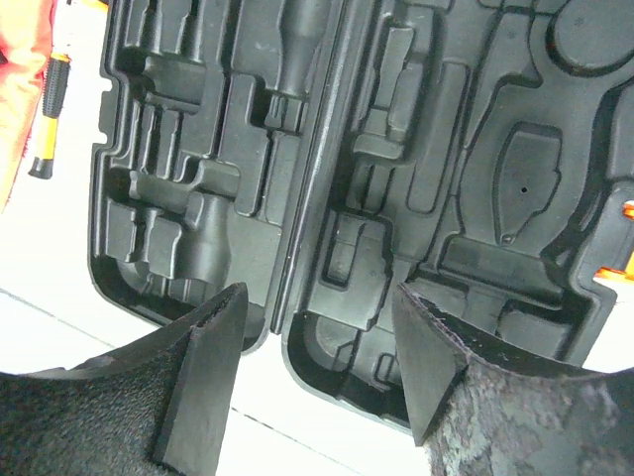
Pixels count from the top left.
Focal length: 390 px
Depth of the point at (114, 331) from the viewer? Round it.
About 12 inches from the camera.

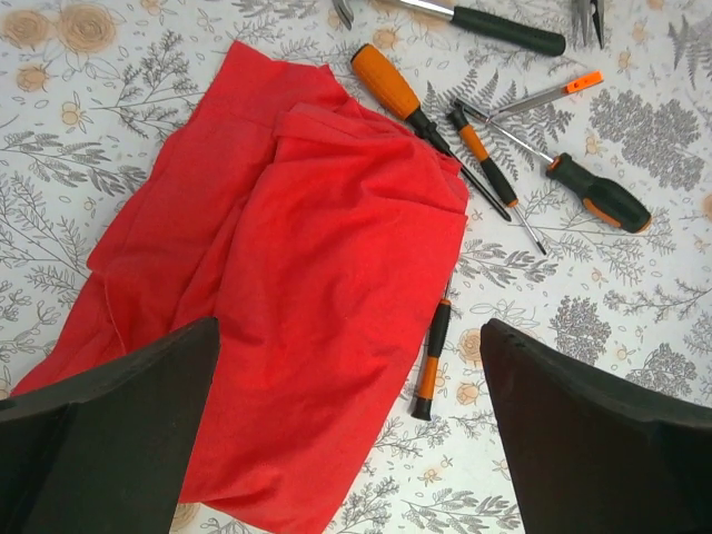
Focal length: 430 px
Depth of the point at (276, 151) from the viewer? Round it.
About 12 inches from the camera.

